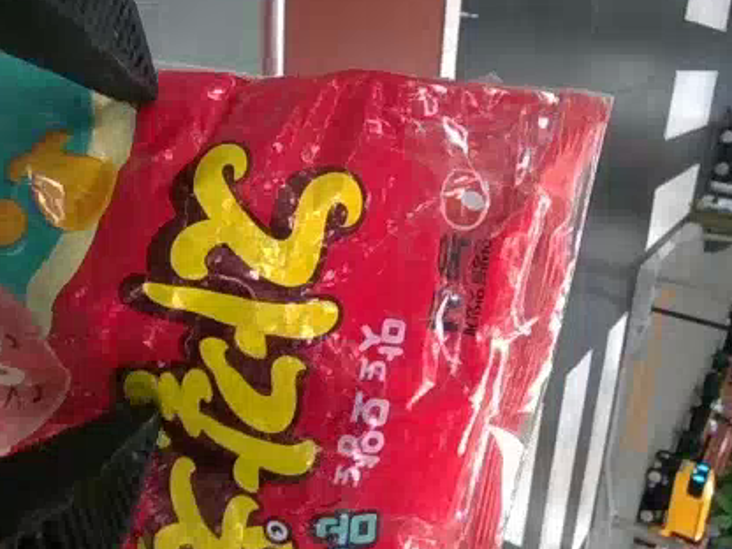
In this photo, of point [294, 132] and point [664, 43], the more distant one is point [664, 43].
Point [636, 194] and point [87, 521] are 485.8 centimeters apart.
The image puts point [636, 194] at a depth of 456.4 centimeters.
As the crow flies, point [18, 136] to point [516, 308] is 12.4 centimeters.
In this image, the depth of point [629, 36] is roughly 378.0 centimeters.
Comparing how far point [87, 521] and point [18, 136] are from the camera, the nearer is point [87, 521].
The z-distance from the camera to point [516, 308] is 15.4 centimeters.
